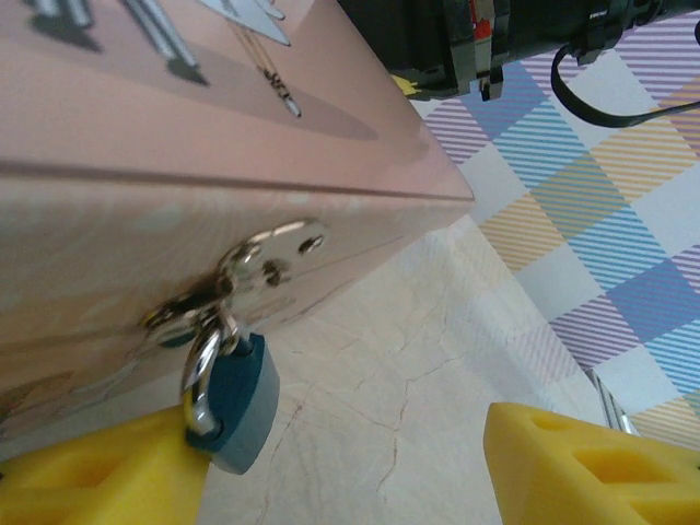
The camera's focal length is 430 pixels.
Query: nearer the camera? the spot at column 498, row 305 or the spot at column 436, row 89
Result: the spot at column 436, row 89
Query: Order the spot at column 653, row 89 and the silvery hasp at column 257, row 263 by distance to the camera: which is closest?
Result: the silvery hasp at column 257, row 263
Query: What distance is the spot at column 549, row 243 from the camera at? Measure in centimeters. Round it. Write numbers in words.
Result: sixty-one centimetres
